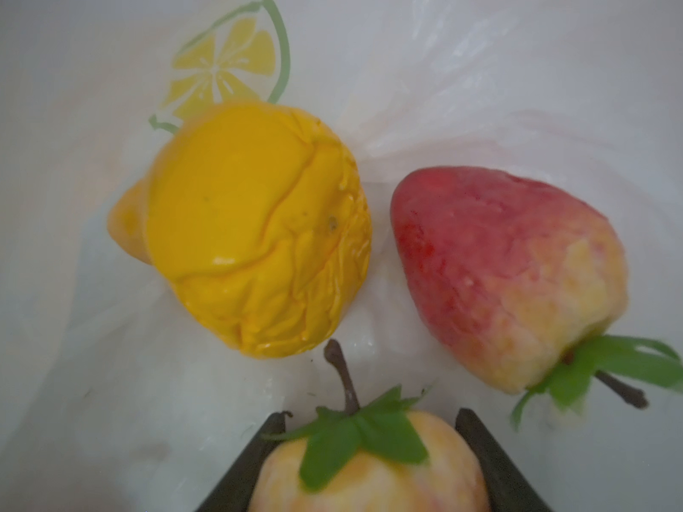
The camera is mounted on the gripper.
Query: The pale fruit seen at (367, 469) from the yellow fruit seen at (256, 231), distance, in mm? Answer in a sentence.
Result: The pale fruit seen at (367, 469) and the yellow fruit seen at (256, 231) sit about 52 mm from each other.
Query: Between the spot at (453, 398) and the spot at (646, 31), what's the distance, in mm? Answer in a sentence.
Result: A straight line from the spot at (453, 398) to the spot at (646, 31) would be 220 mm long.
Query: How do the pale fruit seen at (367, 469) and the spot at (357, 321) compare, which is closer to the camera? Answer in a sentence.
Result: Of the pale fruit seen at (367, 469) and the spot at (357, 321), the shallower in depth is the pale fruit seen at (367, 469).
Query: Please report the distance between the lens and the yellow fruit seen at (256, 231). Report lengths in mm. Answer in a sentence.
Result: The camera sees the yellow fruit seen at (256, 231) at a depth of 63 mm.
